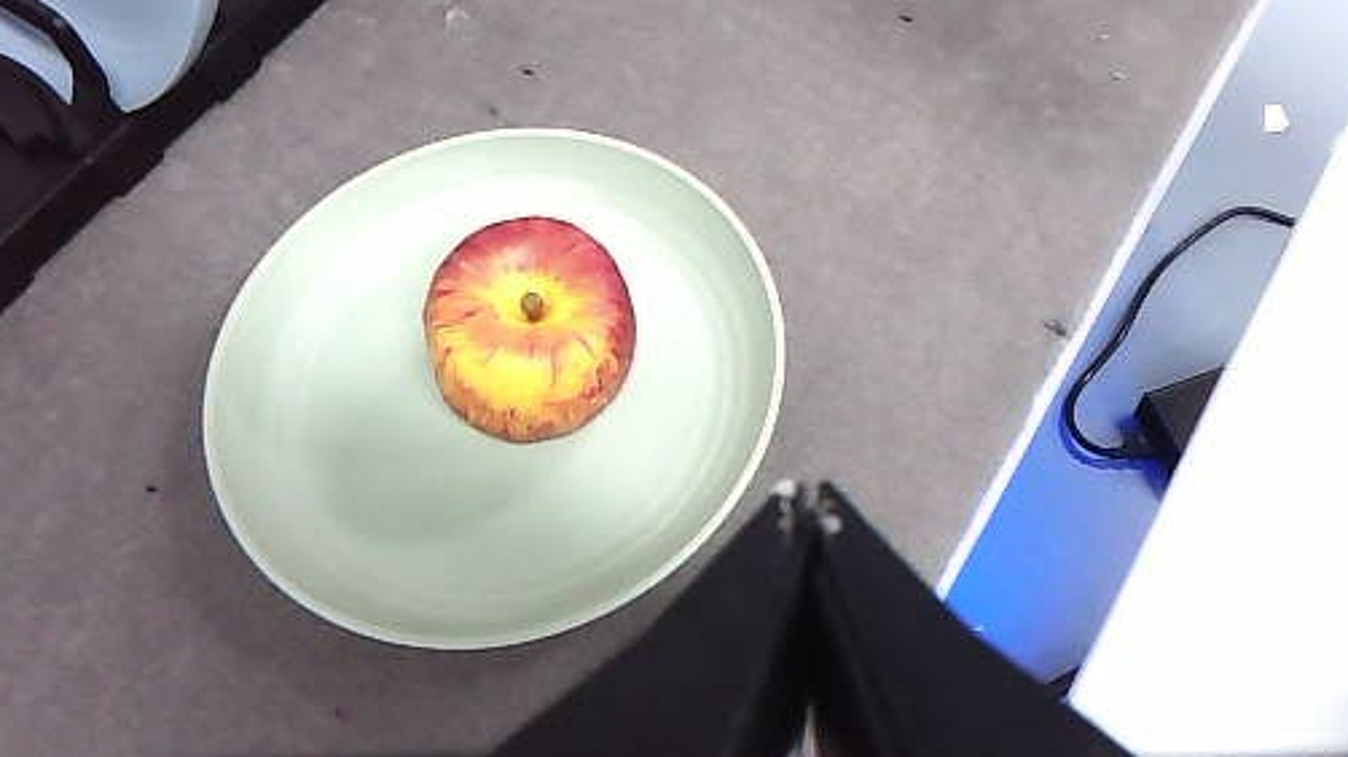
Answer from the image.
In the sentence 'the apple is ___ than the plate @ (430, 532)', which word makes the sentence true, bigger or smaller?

Smaller

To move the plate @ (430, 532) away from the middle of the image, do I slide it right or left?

Left

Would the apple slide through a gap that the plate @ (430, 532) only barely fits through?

Yes

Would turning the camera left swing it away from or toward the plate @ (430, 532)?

Toward

